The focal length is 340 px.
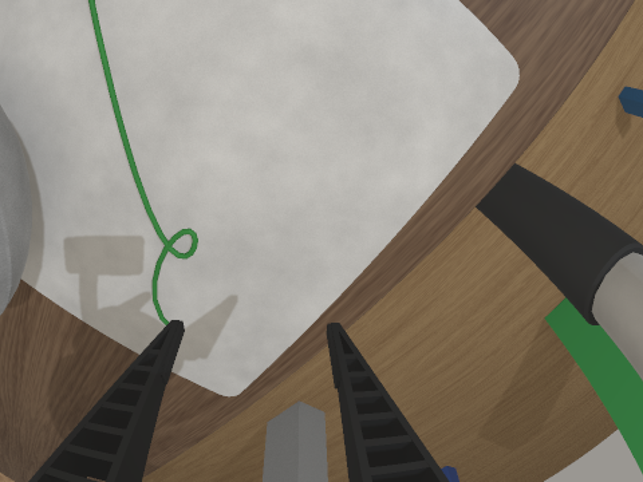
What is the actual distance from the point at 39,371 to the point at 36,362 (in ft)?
0.06

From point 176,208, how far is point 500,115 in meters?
0.21

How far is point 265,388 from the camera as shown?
28.3 centimetres

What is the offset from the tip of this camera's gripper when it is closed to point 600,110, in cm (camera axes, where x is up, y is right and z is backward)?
(50.5, 107.4, -79.5)

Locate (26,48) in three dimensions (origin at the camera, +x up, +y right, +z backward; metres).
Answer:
(0.126, -0.185, -0.137)

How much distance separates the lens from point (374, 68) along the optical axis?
0.17 m

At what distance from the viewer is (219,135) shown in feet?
0.59

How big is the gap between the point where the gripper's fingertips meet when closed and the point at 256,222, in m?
0.09

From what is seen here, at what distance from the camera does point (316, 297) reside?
23.6 centimetres

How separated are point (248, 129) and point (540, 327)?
1687 mm

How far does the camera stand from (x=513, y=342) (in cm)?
140.7

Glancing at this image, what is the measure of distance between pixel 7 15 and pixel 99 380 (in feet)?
1.10

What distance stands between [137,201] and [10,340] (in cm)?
26.4

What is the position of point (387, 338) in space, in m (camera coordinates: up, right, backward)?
(-0.383, 0.268, -1.319)

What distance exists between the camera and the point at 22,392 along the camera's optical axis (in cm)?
29.9

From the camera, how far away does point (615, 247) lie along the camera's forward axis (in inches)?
8.78

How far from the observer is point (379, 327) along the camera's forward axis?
1.29 meters

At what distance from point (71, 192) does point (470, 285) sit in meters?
1.29

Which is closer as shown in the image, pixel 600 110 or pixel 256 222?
pixel 256 222

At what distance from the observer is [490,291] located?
1.25 meters

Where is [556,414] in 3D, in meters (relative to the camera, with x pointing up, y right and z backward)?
(-1.211, 1.712, -1.854)
